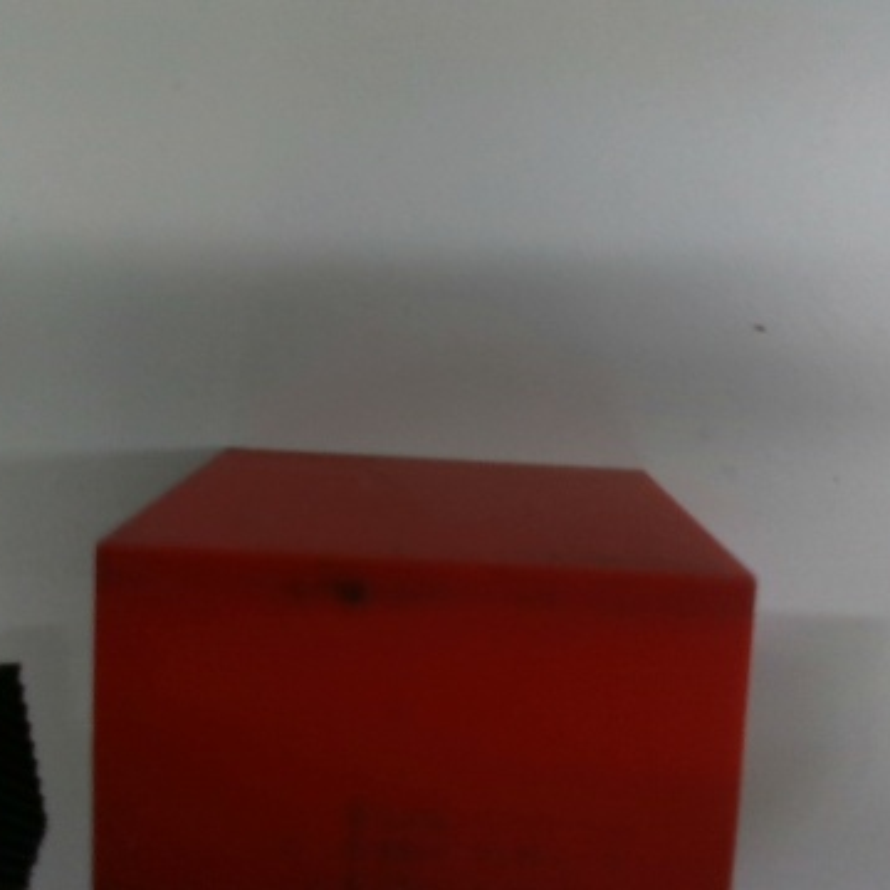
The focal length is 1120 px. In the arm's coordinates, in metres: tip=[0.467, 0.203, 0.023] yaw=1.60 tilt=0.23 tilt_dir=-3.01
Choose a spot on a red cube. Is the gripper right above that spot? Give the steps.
Red cube: pixel (419, 661)
Where the gripper would land: (500, 740)
Gap right in the image ≈ -0.008 m
Gap up in the image ≈ 0.017 m
Image right, in the arm's axes = (cos(yaw), sin(yaw)) = (cos(1.60), sin(1.60)) = (-0.029, 1.000)
Image up, in the arm's axes = (-sin(yaw), cos(yaw)) = (-1.000, -0.029)
Move = gap right × image right + gap up × image up = -0.008 × (-0.029, 1.000) + 0.017 × (-1.000, -0.029) = (-0.017, -0.008) m
New position = tip + move = (0.467, 0.203) + (-0.017, -0.008) = (0.450, 0.195) m
Length of the move = √((-0.017)² + (-0.008)²) = 0.019 m
Lined up (within 0.02 m)? 0.019 < 0.02, so yes
